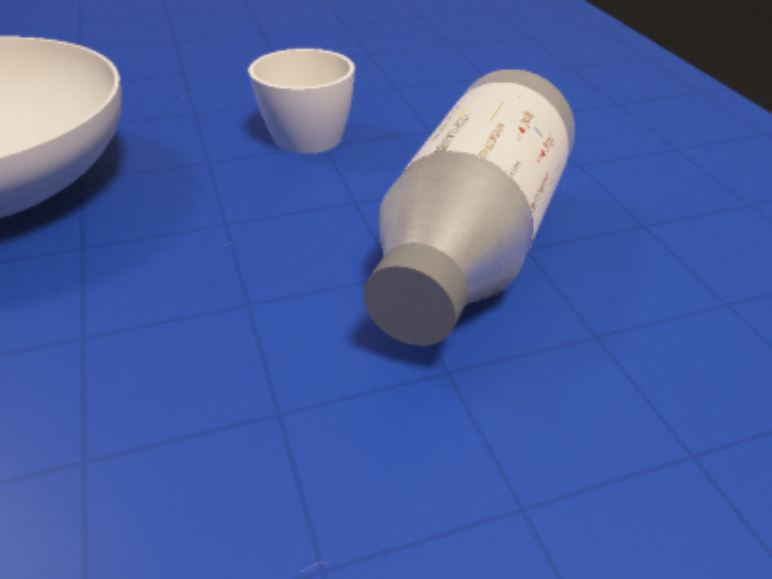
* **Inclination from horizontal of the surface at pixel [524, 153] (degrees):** 39
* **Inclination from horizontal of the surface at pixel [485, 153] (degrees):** 13
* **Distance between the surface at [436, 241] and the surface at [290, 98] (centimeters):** 14.1
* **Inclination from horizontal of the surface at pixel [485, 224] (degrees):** 50
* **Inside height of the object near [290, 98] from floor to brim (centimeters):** 2.9
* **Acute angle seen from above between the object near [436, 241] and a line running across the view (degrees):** 68
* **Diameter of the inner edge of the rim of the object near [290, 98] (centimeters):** 4.5
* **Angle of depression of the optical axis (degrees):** 38
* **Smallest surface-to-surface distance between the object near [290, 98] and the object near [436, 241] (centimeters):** 5.5
